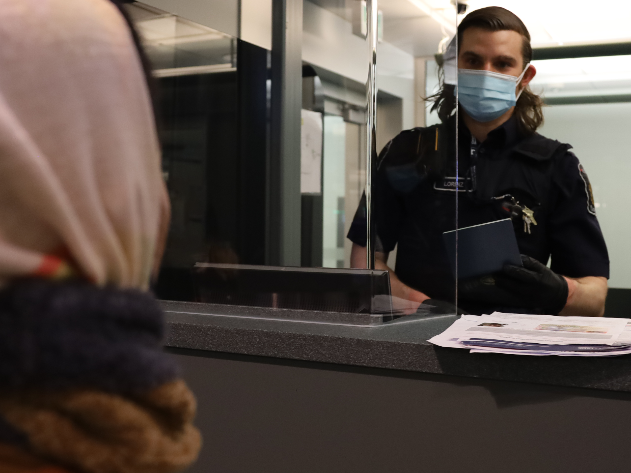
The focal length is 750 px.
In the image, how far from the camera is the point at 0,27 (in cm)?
37

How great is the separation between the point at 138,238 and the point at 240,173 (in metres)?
2.97

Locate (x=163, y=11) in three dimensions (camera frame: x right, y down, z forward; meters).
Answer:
(-0.61, -0.90, 2.96)

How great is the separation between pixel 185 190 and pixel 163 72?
0.67 meters

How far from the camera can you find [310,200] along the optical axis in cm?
267

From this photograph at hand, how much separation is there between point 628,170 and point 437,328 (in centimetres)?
416

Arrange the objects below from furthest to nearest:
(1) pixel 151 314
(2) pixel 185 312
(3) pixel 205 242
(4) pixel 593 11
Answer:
(4) pixel 593 11 > (3) pixel 205 242 > (2) pixel 185 312 > (1) pixel 151 314

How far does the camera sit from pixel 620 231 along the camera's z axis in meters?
5.24

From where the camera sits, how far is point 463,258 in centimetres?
179

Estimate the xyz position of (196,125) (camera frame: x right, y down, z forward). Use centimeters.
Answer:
(-56, -52, 349)

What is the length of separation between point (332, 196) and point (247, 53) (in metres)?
1.09

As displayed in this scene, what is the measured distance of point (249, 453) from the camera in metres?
1.53

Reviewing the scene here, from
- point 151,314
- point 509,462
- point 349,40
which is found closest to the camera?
point 151,314

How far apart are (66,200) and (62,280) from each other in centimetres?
5

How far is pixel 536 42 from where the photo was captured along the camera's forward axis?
18.5ft

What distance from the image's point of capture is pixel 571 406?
4.19 ft

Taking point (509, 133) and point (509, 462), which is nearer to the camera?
point (509, 462)

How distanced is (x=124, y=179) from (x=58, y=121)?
49 mm

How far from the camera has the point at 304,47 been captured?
2.74 meters

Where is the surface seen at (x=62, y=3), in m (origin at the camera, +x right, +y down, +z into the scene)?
(-0.13, -0.12, 0.39)

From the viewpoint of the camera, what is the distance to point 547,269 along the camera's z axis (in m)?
1.82

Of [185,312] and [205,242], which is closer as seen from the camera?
[185,312]

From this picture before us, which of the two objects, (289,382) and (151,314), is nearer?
(151,314)
